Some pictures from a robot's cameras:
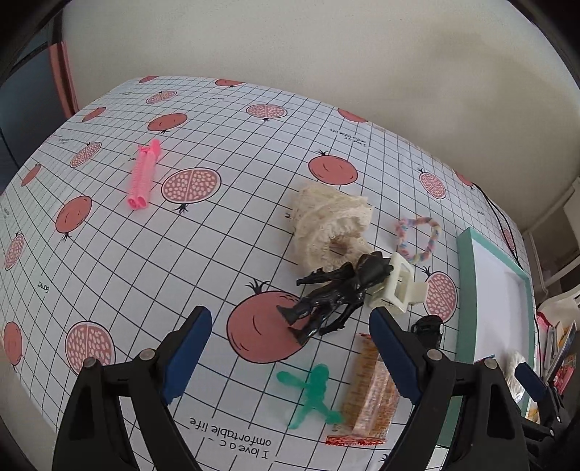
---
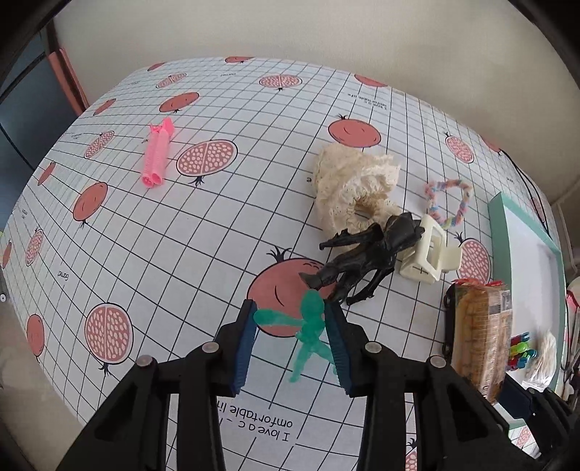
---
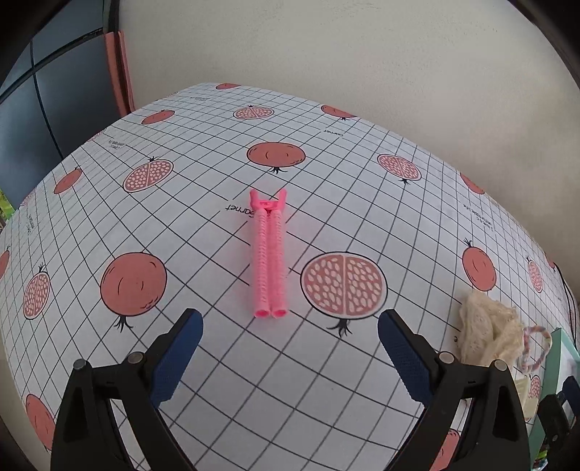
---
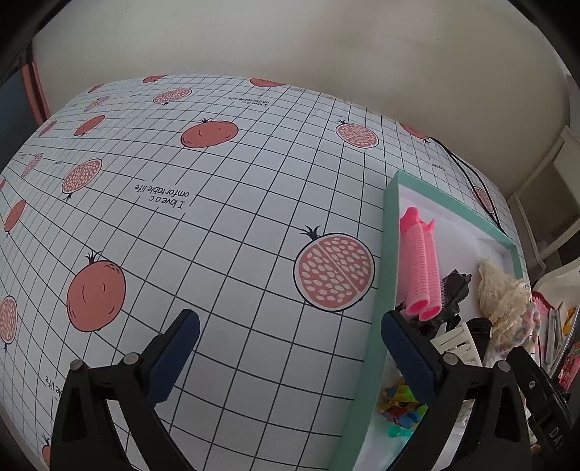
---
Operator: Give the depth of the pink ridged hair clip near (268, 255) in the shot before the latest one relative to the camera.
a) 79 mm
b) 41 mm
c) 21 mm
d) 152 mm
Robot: d
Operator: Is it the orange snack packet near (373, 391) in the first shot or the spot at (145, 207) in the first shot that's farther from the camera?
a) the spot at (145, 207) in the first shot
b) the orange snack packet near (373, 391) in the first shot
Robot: a
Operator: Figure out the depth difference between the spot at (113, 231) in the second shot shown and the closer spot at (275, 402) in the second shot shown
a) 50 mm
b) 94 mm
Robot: a
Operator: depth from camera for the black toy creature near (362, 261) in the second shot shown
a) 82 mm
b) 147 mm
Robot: b
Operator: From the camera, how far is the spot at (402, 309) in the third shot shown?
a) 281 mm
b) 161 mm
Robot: b
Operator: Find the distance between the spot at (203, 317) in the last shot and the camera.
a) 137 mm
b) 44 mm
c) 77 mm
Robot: a
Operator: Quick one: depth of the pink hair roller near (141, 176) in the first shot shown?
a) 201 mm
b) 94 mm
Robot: a
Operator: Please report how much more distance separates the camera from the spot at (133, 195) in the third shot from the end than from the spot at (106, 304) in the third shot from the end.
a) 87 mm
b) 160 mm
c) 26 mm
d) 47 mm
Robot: d
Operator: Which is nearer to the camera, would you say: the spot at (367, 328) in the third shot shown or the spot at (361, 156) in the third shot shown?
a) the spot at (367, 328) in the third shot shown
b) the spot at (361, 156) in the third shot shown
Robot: a
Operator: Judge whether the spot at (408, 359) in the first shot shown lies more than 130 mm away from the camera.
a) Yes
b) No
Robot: b
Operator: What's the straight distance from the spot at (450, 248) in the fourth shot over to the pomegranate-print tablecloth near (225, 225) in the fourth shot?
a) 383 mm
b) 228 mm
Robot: b
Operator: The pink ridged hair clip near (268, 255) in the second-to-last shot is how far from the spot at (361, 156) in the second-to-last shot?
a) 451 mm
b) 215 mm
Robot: b
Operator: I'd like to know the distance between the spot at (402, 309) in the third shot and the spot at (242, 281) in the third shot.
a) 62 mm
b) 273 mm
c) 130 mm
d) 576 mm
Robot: c
